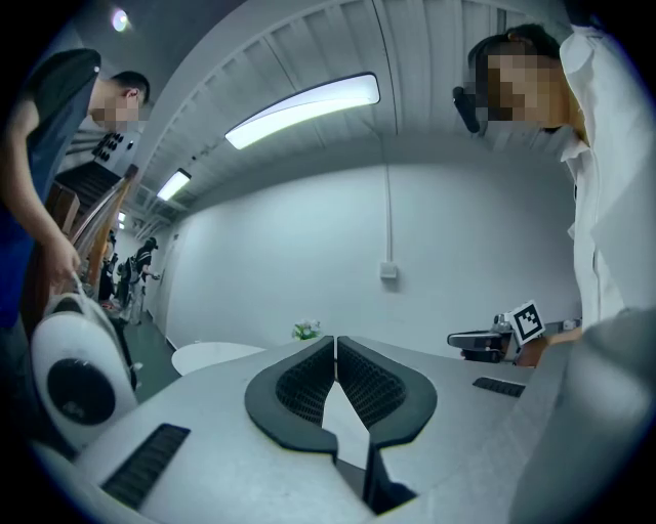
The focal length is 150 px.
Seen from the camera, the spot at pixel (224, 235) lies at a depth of 150.8 centimetres.
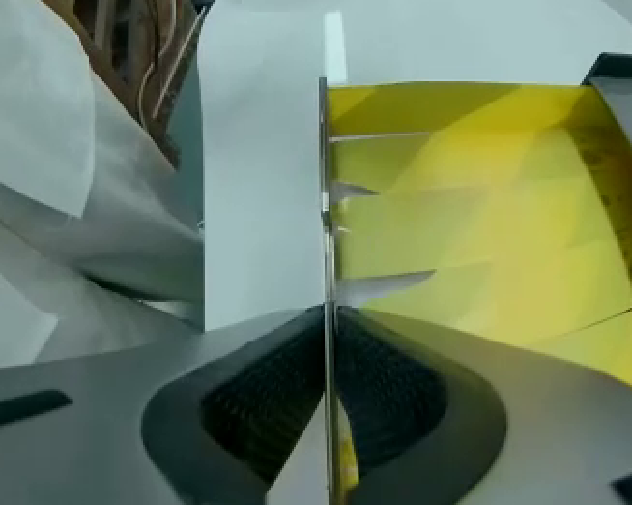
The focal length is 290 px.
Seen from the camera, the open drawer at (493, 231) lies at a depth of 15.0 centimetres.
